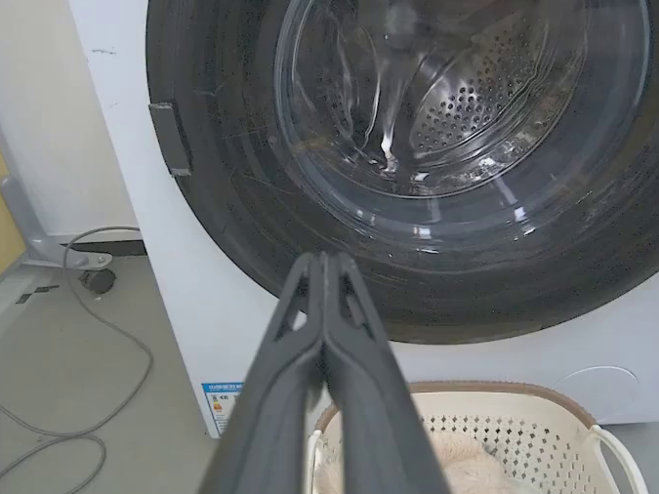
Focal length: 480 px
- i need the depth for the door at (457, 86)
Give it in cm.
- about 43.9 cm
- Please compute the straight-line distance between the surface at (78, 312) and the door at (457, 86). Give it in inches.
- about 35.2 in
